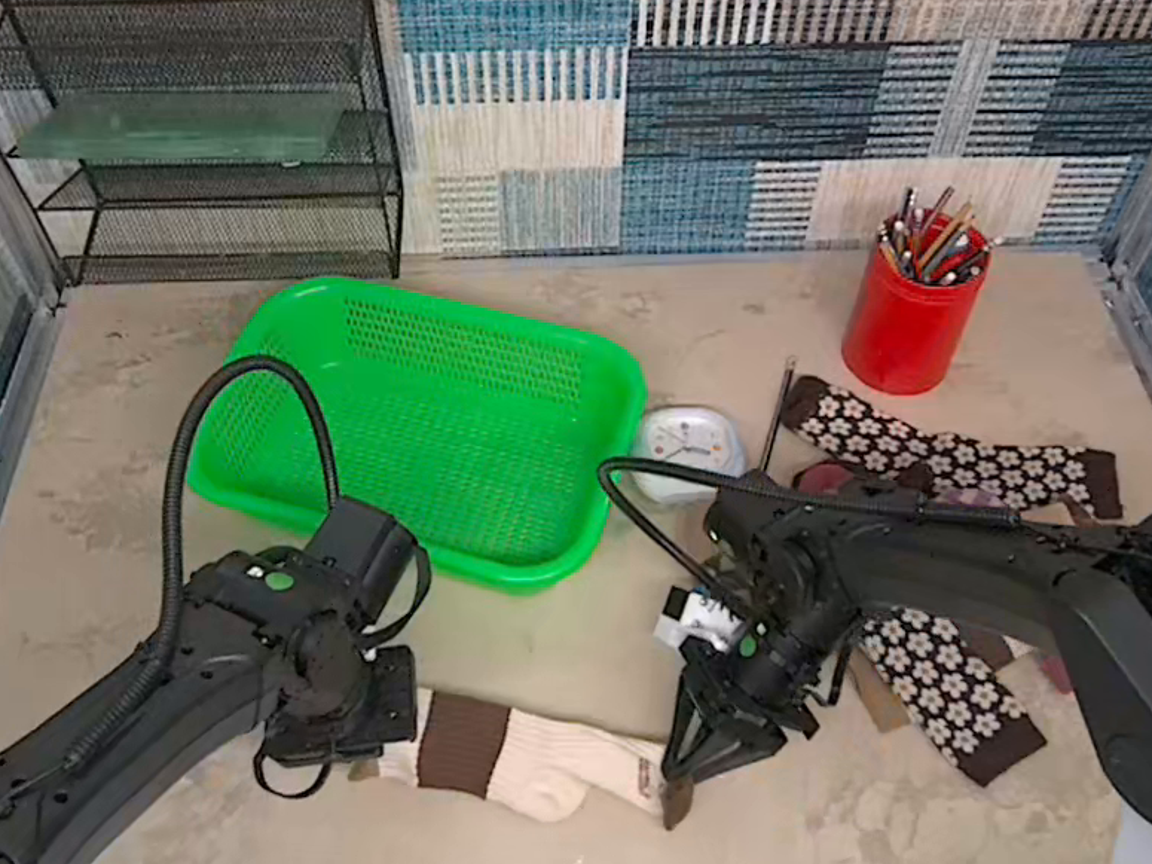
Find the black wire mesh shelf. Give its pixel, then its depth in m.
(179, 130), 0.964 m
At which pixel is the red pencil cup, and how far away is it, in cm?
(914, 308), 104.3 cm
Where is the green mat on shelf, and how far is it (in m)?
(253, 134), 0.944 m
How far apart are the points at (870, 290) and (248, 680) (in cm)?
71.7
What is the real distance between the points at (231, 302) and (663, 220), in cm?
47.3
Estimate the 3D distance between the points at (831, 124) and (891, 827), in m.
0.67
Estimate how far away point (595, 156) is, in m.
1.17
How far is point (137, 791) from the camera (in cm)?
50.3
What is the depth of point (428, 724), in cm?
85.4
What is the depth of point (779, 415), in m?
1.10
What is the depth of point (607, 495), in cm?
87.0
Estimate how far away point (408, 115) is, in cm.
112.8
